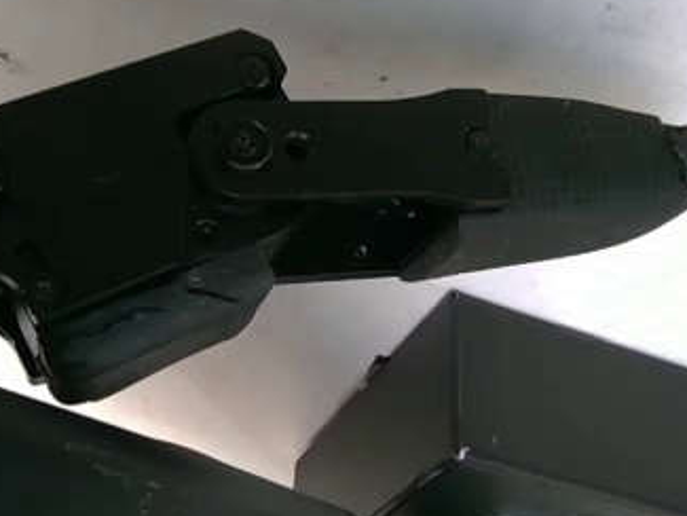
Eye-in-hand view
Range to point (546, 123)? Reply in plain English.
Point (546, 123) sits 0.097 m from the camera.

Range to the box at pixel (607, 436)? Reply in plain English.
The box at pixel (607, 436) sits 0.160 m from the camera.

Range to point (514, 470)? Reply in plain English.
Point (514, 470) sits 0.148 m from the camera.

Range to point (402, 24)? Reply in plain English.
Point (402, 24) sits 0.125 m from the camera.

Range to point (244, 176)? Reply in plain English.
Point (244, 176) sits 0.082 m from the camera.

